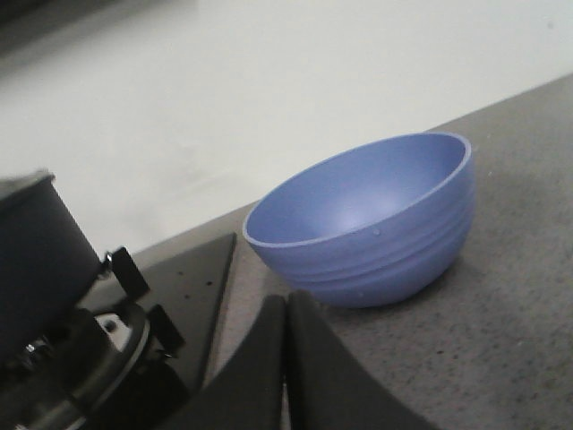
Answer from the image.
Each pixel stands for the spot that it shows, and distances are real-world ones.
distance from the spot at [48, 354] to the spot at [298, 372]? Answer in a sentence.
The distance is about 26.7 centimetres.
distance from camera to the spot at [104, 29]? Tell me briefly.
Around 53.9 centimetres.
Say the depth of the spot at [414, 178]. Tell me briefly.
Maybe 31.8 centimetres.
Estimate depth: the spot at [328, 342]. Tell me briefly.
Roughly 8.6 centimetres from the viewpoint.
